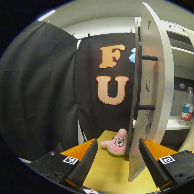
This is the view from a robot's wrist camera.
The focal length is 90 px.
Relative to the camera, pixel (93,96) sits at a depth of 90.8 centimeters.
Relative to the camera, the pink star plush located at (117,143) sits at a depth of 45.2 centimeters.
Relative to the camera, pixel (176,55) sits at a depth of 28.3 centimeters.
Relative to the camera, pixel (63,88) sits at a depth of 79.1 centimeters.
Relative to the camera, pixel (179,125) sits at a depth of 26.1 centimeters.
